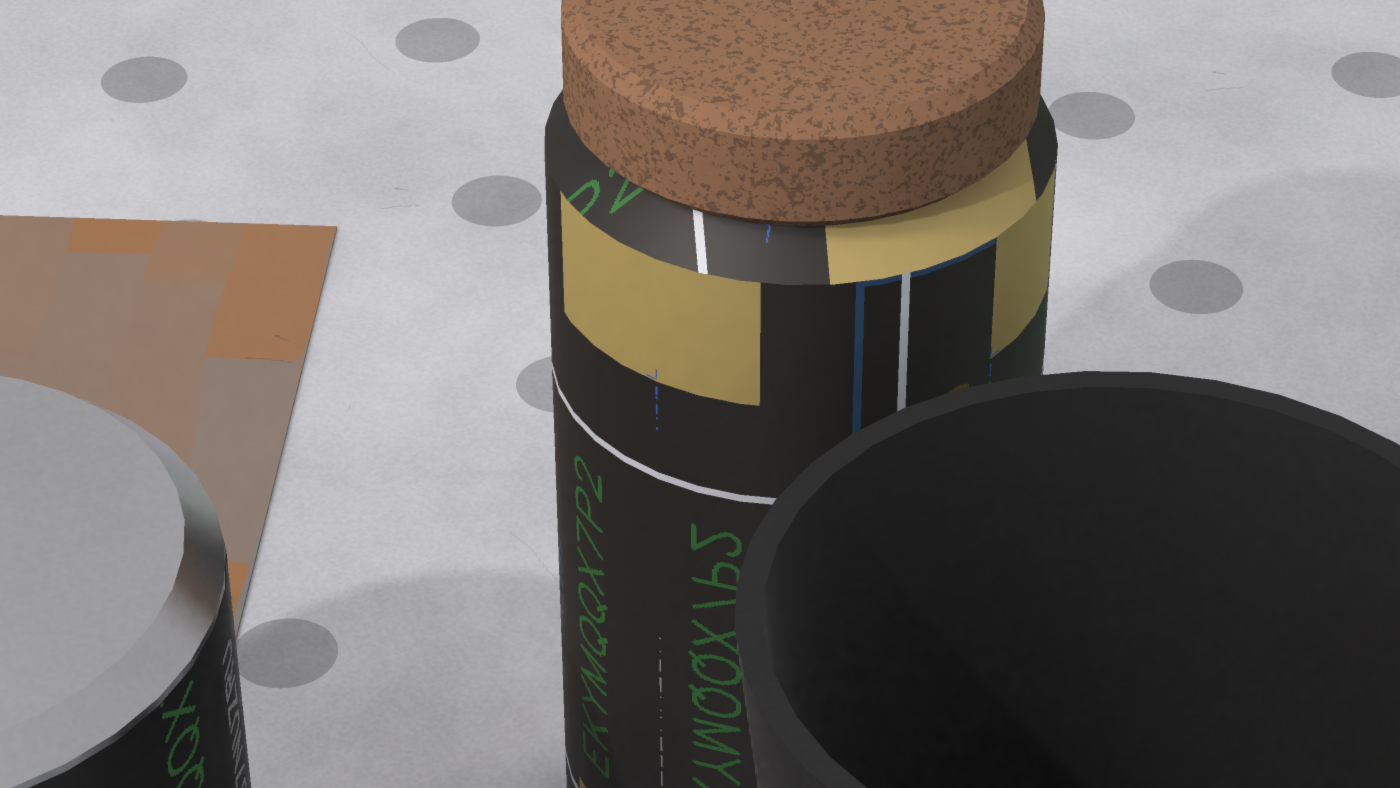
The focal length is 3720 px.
In terms of depth, which comes first from the camera: point (1053, 28) or point (115, 613)? Reply in plain English. point (115, 613)
In terms of depth, which comes first from the camera: point (7, 496) or point (133, 33)? Reply in plain English. point (7, 496)
In terms of depth, which comes first from the camera: point (538, 730) or point (774, 118)? Reply in plain English. point (774, 118)
Does point (36, 734) lie beyond 0.5 m of the camera? no
Q: distance between point (1053, 28) and point (774, 118), in m? Reply in plain English. ~0.286 m
